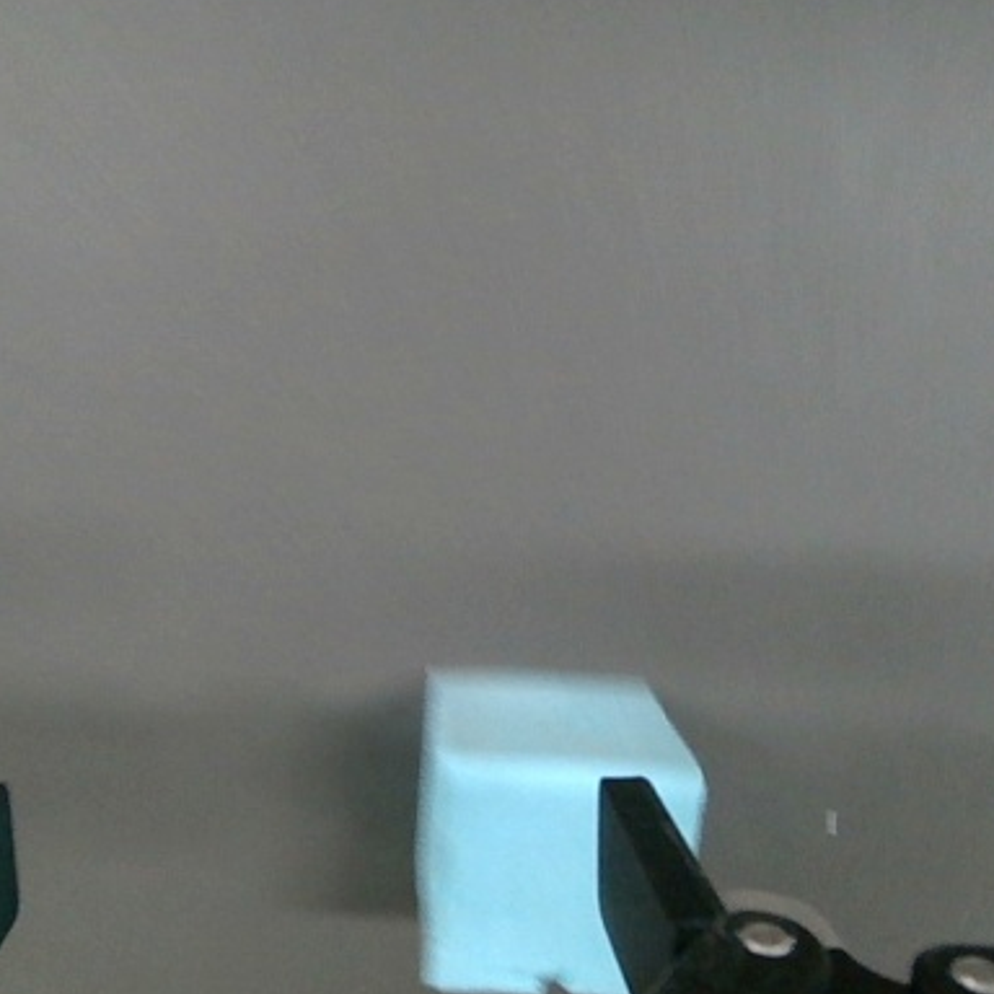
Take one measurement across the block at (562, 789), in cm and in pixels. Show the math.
True size ≈ 7.9 cm
Edge pixels: (553, 982), (568, 677)
Apparent size = √((568 − 553)² + (982 − 677)²) = 305 px
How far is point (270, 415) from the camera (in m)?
0.270
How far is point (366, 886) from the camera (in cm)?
28.8
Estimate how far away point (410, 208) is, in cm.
26.2
